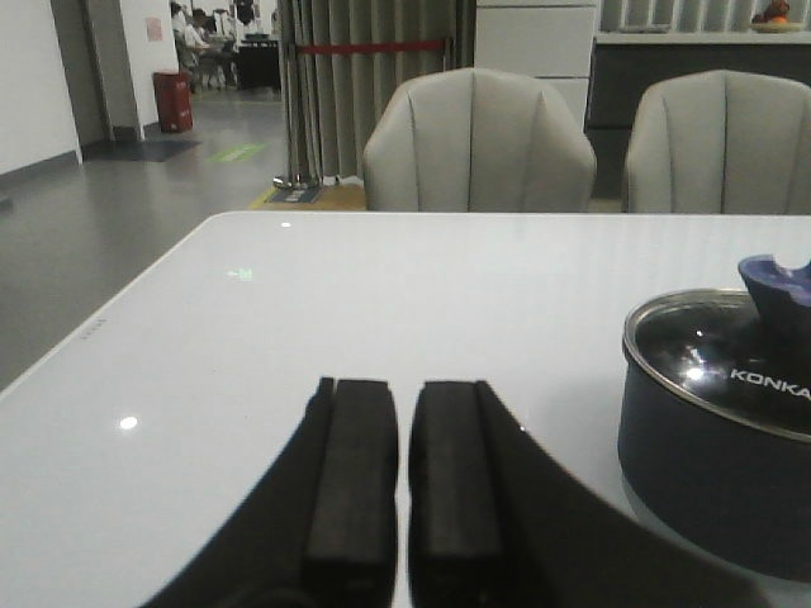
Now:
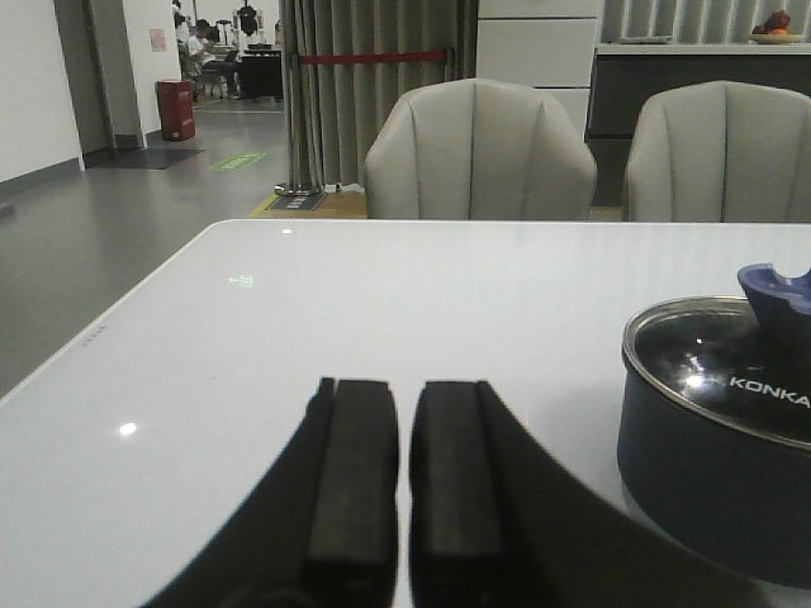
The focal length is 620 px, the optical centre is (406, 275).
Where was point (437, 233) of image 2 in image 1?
[437, 225]
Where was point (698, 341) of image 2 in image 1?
[699, 333]
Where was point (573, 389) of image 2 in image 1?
[573, 381]
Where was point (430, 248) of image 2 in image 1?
[429, 241]
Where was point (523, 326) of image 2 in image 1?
[523, 318]
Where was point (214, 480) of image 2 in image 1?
[215, 474]
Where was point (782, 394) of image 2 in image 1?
[783, 386]
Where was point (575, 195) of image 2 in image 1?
[575, 187]
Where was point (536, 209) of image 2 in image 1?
[536, 200]
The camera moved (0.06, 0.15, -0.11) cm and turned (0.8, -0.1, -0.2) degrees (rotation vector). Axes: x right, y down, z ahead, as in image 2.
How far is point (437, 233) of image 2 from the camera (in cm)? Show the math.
In image 1: (437, 225)
Lens distortion: small
With the camera's turn undone = (437, 225) rotated by (-0.8, 0.1, 0.2) degrees = (438, 234)
Parallax in x = 438 - 437 = 1 px, too small to triangulate
Depth ≈ 87.0 cm
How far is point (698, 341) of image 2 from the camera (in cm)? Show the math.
In image 1: (699, 333)
Lens distortion: small
With the camera's turn undone = (699, 333) rotated by (-0.8, 0.1, 0.2) degrees = (701, 343)
Parallax in x = 701 - 698 = 3 px, too small to triangulate
Depth ≈ 37.7 cm
